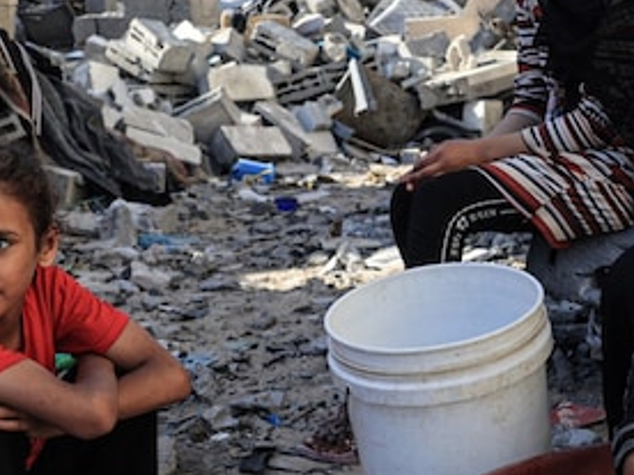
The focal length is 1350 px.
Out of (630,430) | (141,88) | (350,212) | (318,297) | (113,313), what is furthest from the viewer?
(141,88)

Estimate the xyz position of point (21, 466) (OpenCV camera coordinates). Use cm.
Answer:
(-54, 43, 254)

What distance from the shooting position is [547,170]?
12.0ft

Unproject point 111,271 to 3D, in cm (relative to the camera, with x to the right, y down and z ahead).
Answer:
(-93, 16, 623)

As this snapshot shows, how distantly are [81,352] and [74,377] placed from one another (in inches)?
2.3

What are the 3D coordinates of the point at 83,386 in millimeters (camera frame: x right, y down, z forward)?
(-439, 284, 2598)

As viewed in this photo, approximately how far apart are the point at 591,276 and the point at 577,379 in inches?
13.6

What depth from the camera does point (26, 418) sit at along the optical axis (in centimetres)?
247

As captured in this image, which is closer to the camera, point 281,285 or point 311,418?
point 311,418

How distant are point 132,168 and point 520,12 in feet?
13.6

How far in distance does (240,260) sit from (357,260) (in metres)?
0.77

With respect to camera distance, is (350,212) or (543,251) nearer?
(543,251)

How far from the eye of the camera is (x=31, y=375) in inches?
96.2

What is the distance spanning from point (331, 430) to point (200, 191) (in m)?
4.67

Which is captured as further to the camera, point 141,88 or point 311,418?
point 141,88

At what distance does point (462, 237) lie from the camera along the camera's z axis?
12.0ft

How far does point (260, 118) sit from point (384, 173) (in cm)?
141

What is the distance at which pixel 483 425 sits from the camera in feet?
9.25

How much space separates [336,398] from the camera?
417 centimetres

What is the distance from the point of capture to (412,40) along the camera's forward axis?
470 inches

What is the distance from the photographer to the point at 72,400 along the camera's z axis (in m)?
2.49

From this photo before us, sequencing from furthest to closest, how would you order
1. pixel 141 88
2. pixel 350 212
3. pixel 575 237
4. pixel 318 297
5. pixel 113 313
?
1. pixel 141 88
2. pixel 350 212
3. pixel 318 297
4. pixel 575 237
5. pixel 113 313

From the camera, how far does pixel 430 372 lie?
2.76 m
